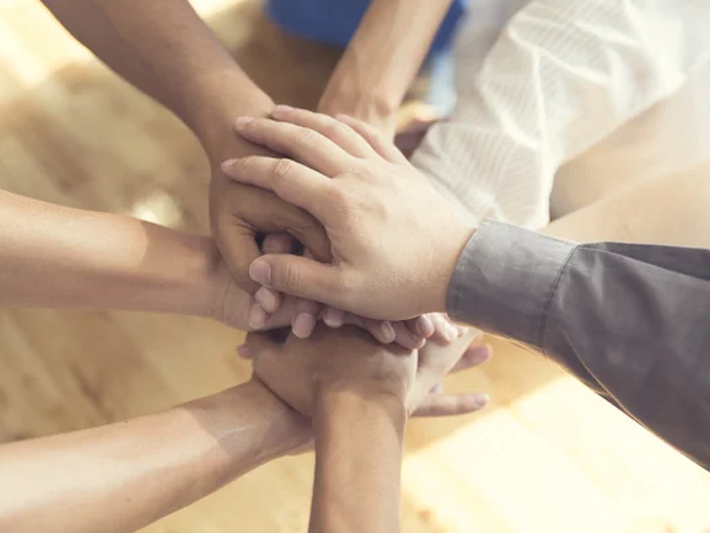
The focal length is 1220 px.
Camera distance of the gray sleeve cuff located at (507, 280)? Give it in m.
0.913 meters.
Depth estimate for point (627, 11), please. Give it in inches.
43.5 inches.
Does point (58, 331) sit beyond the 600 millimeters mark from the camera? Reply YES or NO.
YES.
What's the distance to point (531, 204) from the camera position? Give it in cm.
112.4 centimeters.
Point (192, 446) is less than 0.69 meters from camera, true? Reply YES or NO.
NO.
